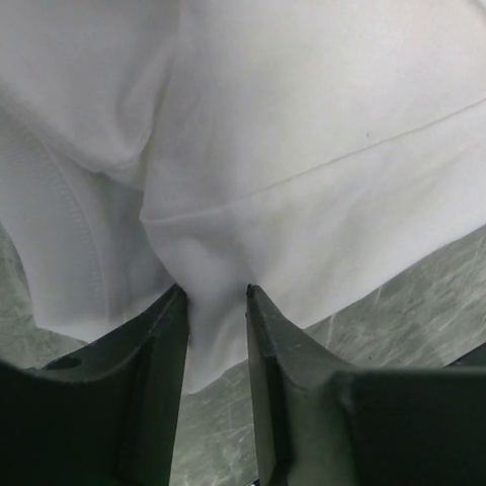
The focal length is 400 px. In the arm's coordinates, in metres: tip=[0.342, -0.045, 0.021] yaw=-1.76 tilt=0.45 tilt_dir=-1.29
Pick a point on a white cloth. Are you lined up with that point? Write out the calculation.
White cloth: pixel (308, 146)
Spot straight below the gripper: (217, 292)
Offset right in the image ≈ 0.034 m
Offset up in the image ≈ 0.051 m
Image right, in the arm's axes = (cos(yaw), sin(yaw)) = (cos(-1.76), sin(-1.76)) = (-0.188, -0.982)
Image up, in the arm's axes = (-sin(yaw), cos(yaw)) = (0.982, -0.188)
Move = offset right * image right + offset up * image up = 0.034 * (-0.188, -0.982) + 0.051 * (0.982, -0.188) = (0.044, -0.043) m
Target = tip + move = (0.342, -0.045) + (0.044, -0.043) = (0.386, -0.088) m
Length of the move = sqrt(0.044^2 + (-0.043)^2) = 0.062 m
Lined up (within 0.02 m)? 0.062 >= 0.02, so no
